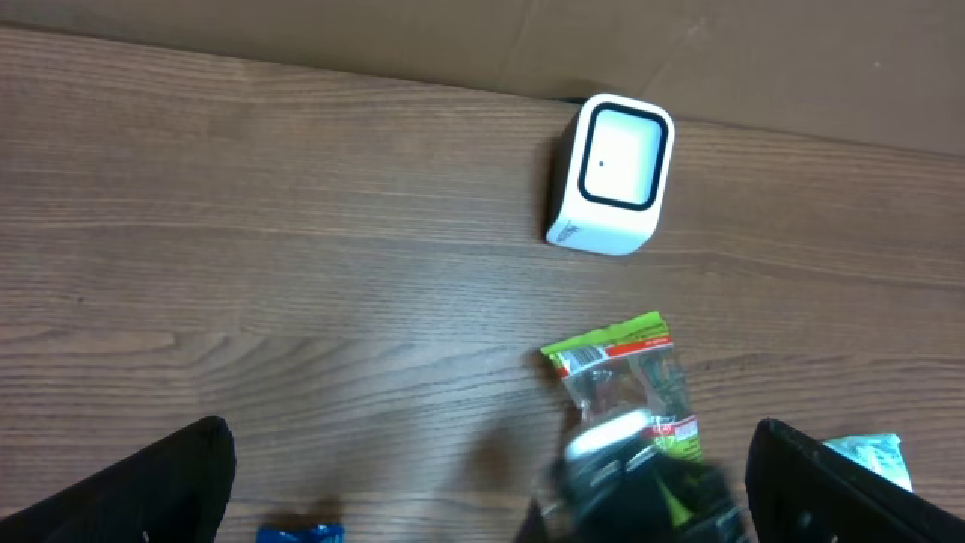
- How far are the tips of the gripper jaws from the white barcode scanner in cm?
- Approx. 36.2 cm
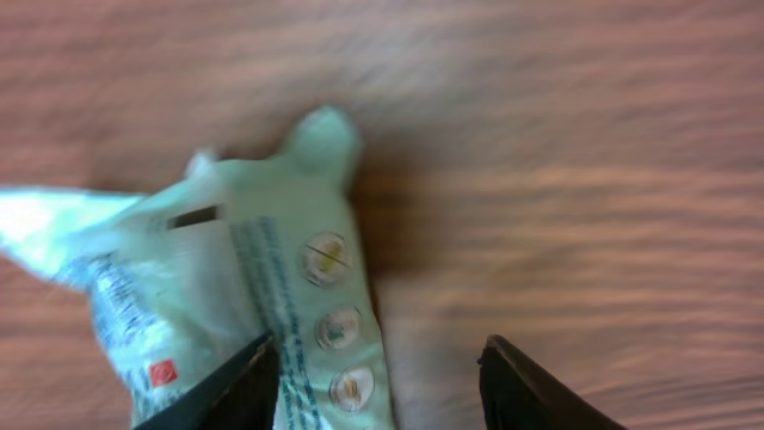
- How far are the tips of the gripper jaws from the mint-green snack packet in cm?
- Approx. 4.5 cm
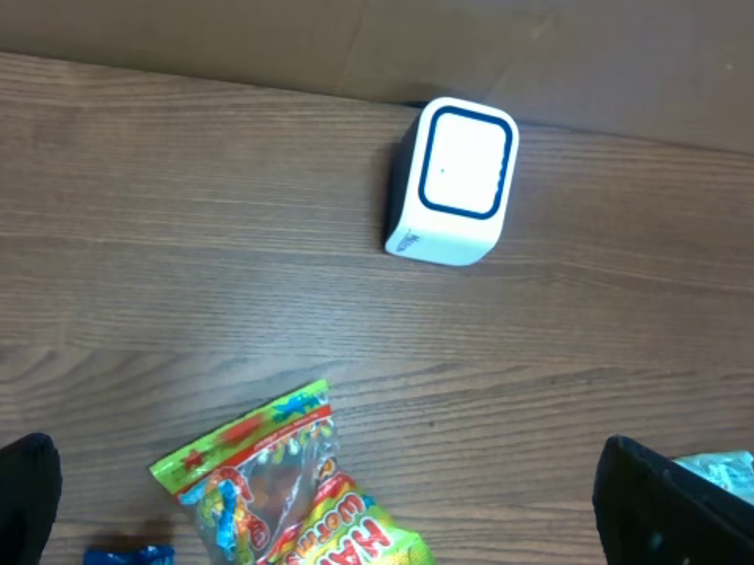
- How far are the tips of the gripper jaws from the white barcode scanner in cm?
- Approx. 36.2 cm
